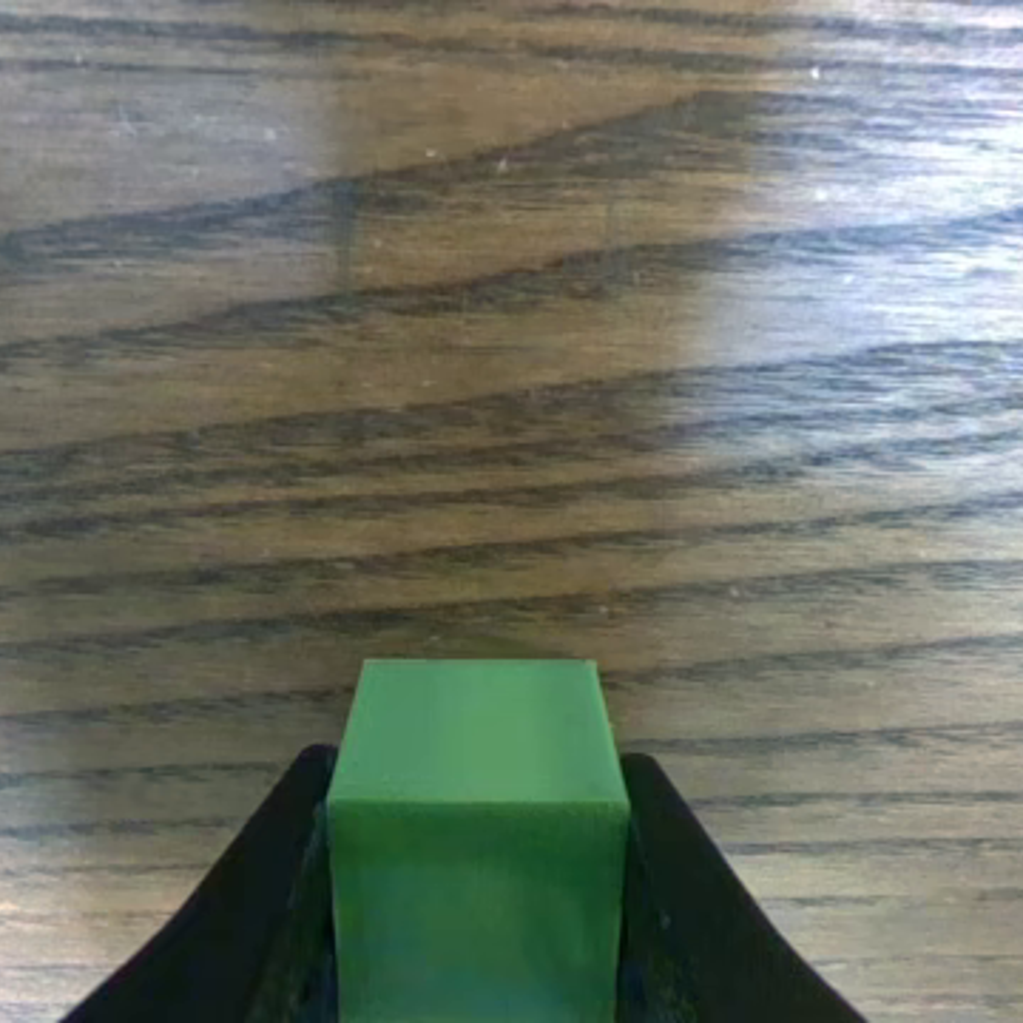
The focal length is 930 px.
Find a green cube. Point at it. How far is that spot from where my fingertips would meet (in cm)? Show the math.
Where the fingertips would meet: at (470, 807), depth ≈ 9.9 cm
Green cube: at (475, 797), depth ≈ 7.7 cm
Ahead = object depth − fingertip depth = 7.7 − 9.9 = -2.2 cm
Right of the fingertips ≈ 0.0 cm
Down from the fingertips ≈ -0.8 cm
Total distance = √(ahead² + right² + down²) = √((-2.2)² + 0.0² + (-0.8)²) = 2.3 cm
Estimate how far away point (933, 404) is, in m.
0.093
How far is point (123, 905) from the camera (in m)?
0.115
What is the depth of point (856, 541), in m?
0.098
